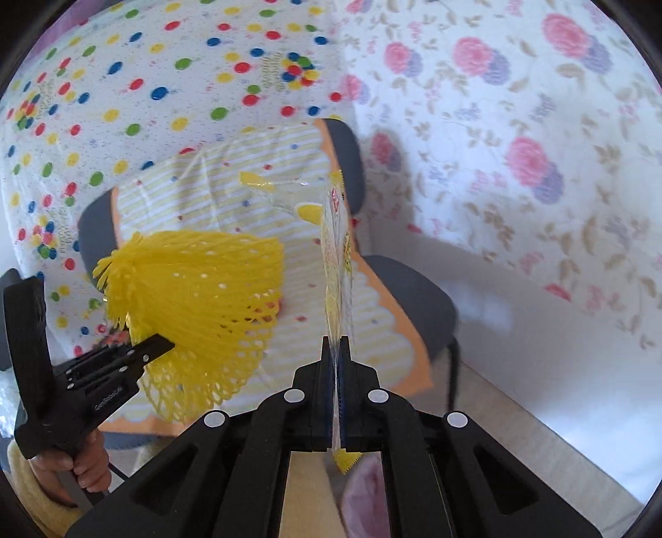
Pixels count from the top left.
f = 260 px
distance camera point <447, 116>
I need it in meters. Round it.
Close to 0.50 m.
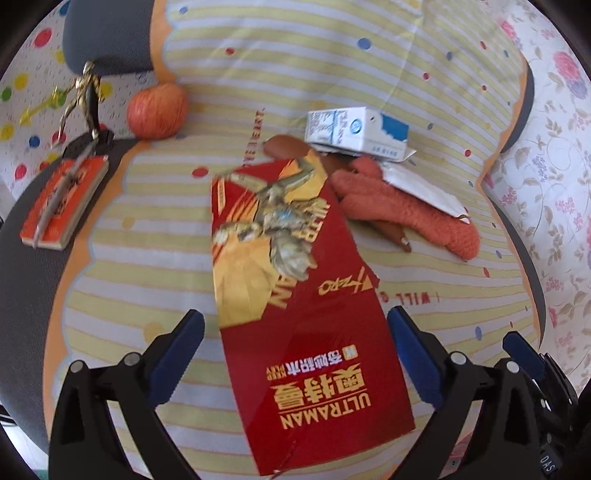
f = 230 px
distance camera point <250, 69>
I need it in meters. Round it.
Close to 0.19 m.
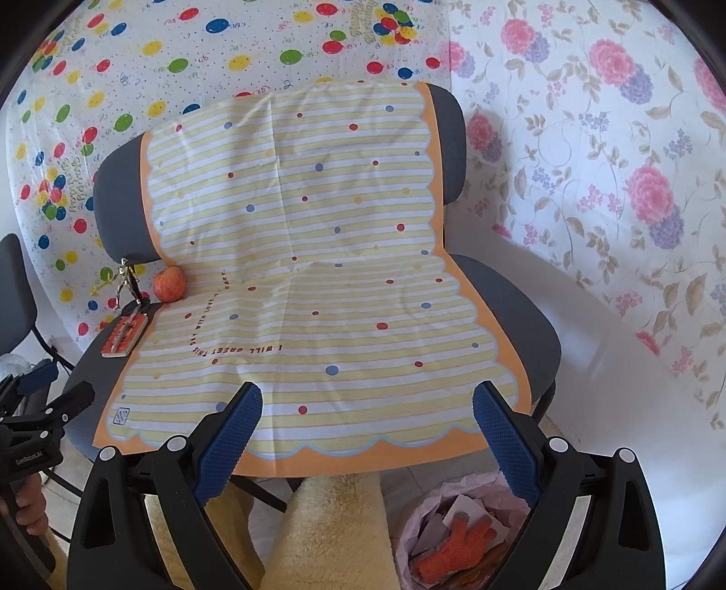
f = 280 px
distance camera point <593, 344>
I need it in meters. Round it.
Close to 0.50 m.
